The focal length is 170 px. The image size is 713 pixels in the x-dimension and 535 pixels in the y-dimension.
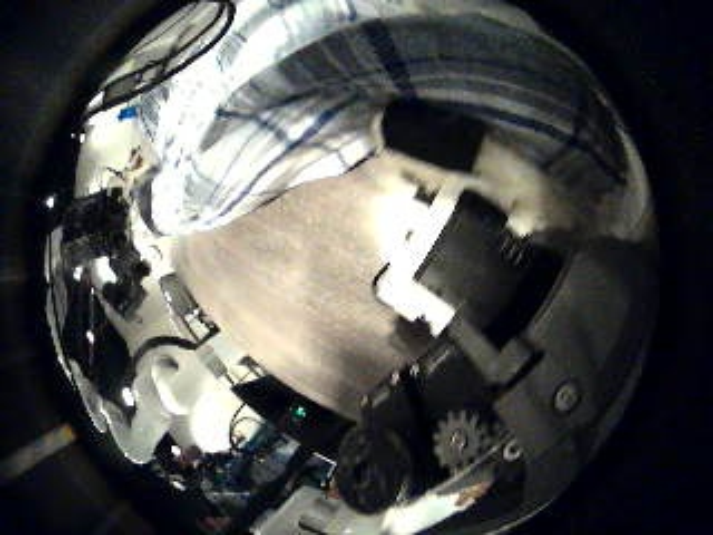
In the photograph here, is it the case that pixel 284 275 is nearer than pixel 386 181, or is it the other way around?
pixel 386 181

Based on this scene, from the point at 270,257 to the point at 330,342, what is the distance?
0.252ft

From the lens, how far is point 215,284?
18.7cm

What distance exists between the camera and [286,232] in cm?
9.5

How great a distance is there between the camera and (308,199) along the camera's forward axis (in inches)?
3.11

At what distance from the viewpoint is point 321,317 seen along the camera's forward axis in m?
0.112

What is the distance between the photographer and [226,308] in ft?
0.670

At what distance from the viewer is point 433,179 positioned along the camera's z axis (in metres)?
0.054

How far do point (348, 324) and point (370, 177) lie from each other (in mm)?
85

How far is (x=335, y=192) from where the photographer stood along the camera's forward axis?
0.071m

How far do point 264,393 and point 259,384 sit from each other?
0.149 ft

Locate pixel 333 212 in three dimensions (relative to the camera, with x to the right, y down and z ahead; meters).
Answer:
(-0.008, -0.023, 0.076)

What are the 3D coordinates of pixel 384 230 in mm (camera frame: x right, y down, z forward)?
(14, -14, 69)

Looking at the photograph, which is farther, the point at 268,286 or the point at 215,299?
the point at 215,299

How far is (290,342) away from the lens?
0.491 feet

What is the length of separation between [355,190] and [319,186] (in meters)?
0.018

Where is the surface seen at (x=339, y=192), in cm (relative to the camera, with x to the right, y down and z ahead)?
(-0.5, -3.1, 7.0)

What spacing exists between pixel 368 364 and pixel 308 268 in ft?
0.275

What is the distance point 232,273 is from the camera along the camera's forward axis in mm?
147

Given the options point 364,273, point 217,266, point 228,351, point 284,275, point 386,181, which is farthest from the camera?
point 228,351

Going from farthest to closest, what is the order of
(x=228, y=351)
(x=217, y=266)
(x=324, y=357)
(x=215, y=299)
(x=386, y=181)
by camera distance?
(x=228, y=351)
(x=215, y=299)
(x=217, y=266)
(x=324, y=357)
(x=386, y=181)
